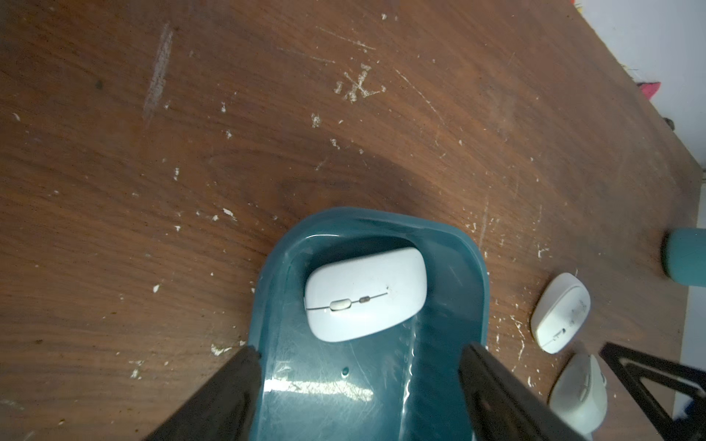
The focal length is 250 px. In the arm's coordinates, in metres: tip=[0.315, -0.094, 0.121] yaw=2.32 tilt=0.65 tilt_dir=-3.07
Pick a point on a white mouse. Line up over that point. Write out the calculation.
White mouse: at (364, 293)
Going straight down, the gripper lands at: (301, 296)
Offset right in the image: about 0.043 m
Offset up in the image: about 0.001 m
Image right, in the arm's axes = (cos(yaw), sin(yaw)) = (cos(2.32), sin(2.32)) = (-0.681, 0.732)
Image up, in the arm's axes = (-sin(yaw), cos(yaw)) = (-0.732, -0.681)
Move = offset right * image right + offset up * image up = 0.043 * (-0.681, 0.732) + 0.001 * (-0.732, -0.681) = (-0.030, 0.031) m
Goal = tip + move = (0.315, -0.094) + (-0.030, 0.031) = (0.285, -0.063) m
Distance to move = sqrt((-0.030)^2 + 0.031^2) = 0.043 m
Lined up to begin with (within 0.02 m)? 0.043 >= 0.02, so no
